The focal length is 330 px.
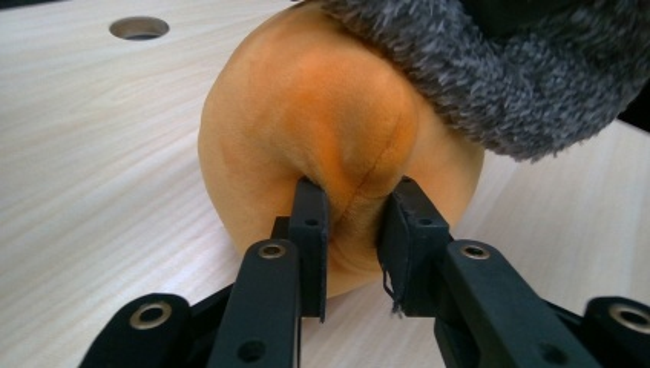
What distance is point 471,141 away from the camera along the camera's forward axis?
99 millimetres

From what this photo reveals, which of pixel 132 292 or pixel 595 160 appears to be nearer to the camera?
pixel 132 292

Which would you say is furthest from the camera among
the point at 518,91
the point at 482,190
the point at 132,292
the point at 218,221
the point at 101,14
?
the point at 101,14

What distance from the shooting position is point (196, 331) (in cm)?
6.2

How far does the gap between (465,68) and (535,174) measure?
7.63 inches

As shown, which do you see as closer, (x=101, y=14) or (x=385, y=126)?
(x=385, y=126)

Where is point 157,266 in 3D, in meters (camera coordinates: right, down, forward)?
(-0.079, 0.038, 0.156)

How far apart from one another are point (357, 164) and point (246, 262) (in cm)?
3.6

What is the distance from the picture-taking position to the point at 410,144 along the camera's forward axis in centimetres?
8.2

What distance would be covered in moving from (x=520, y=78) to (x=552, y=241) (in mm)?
149

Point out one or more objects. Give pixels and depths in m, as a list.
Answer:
- orange plush (338, 138): 0.084 m
- grey fuzz (506, 69): 0.095 m

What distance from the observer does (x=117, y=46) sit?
27.5 centimetres

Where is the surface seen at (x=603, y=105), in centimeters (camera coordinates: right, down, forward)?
(8.2, -2.3, 9.8)

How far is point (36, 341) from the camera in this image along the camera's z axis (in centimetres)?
12.9

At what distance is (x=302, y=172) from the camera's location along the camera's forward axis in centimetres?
9.3

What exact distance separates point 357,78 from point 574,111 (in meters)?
0.070

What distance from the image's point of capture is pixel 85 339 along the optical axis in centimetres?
13.1

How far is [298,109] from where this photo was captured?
0.083 metres
